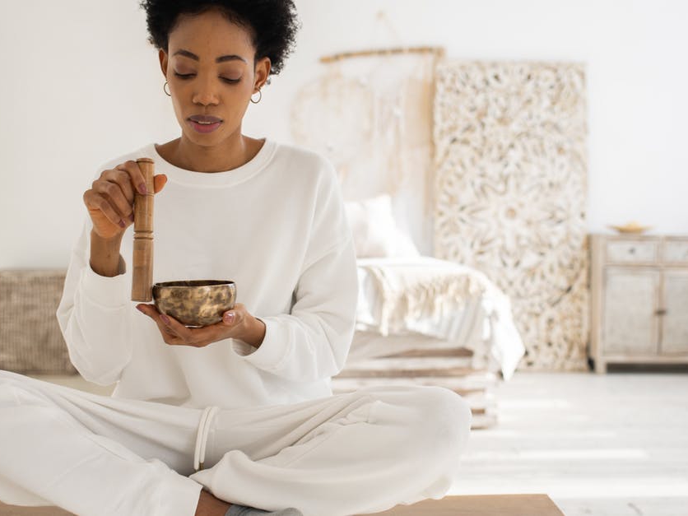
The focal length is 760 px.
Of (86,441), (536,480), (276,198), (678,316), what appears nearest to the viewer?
(86,441)

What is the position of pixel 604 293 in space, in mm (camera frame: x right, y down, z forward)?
(1585, 215, 4629)

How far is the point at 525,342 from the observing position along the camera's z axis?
487 centimetres

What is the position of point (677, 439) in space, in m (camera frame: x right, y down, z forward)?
(1.37, 0.74, 3.12)

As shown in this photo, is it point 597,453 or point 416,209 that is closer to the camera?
point 597,453

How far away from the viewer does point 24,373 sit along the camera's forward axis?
14.4ft

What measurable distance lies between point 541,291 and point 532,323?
0.21 meters

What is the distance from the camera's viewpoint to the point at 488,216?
4.88 metres

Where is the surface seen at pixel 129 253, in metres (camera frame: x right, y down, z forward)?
(-0.46, -0.01, 1.63)

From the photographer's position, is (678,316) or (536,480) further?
(678,316)

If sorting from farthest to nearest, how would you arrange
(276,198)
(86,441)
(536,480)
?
(536,480)
(276,198)
(86,441)

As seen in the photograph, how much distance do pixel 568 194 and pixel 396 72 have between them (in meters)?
1.36

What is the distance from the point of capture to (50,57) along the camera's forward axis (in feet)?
15.7

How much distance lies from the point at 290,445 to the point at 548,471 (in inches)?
58.8

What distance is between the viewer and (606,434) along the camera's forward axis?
3.19m

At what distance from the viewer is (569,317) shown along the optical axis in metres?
4.88

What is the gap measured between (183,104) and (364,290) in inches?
75.2

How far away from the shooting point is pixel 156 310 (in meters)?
1.33

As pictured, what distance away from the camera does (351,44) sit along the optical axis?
16.2 feet

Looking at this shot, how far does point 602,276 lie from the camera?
15.2ft

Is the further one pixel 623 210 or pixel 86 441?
pixel 623 210

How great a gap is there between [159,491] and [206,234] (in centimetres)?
55

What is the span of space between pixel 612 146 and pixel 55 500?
442cm
